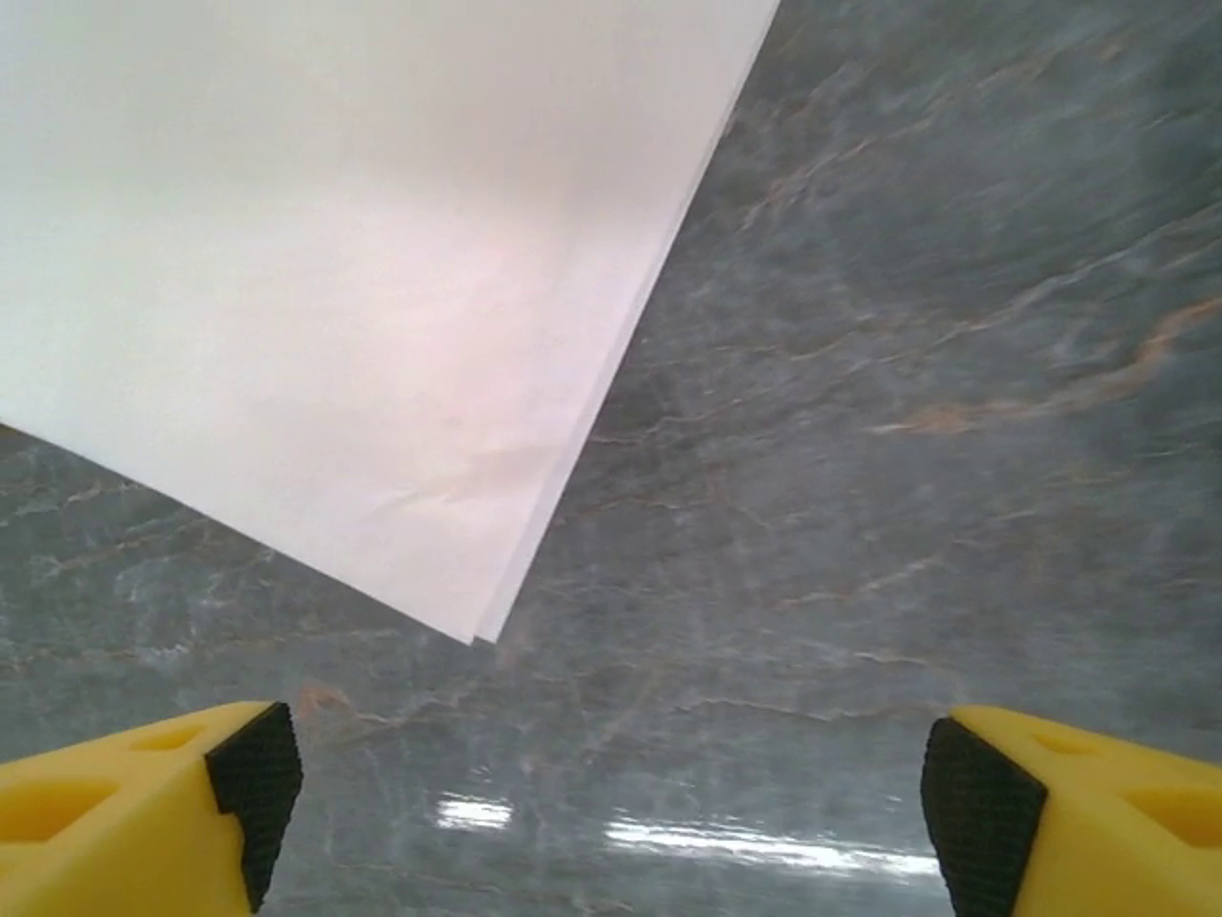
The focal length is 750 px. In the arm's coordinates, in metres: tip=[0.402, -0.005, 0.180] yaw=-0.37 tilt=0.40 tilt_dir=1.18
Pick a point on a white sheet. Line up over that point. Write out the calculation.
White sheet: pixel (333, 249)
Going straight down, the gripper lands at: (611, 535)
Error right in the picture ≈ -0.072 m
Error up in the picture ≈ 0.086 m
Picture right, in the arm's axes = (cos(yaw), sin(yaw)) = (cos(-0.37), sin(-0.37)) = (0.932, -0.362)
Picture up, in the arm's axes = (-sin(yaw), cos(yaw)) = (0.362, 0.932)
Move = error right · picture right + error up · picture up = -0.072 · (0.932, -0.362) + 0.086 · (0.362, 0.932) = (-0.036, 0.106) m
Target = tip + move = (0.402, -0.005) + (-0.036, 0.106) = (0.366, 0.101) m
Length of the move = √((-0.036)² + 0.106²) = 0.112 m
Already lined up (within 0.02 m)? 0.112 ≥ 0.02, so no
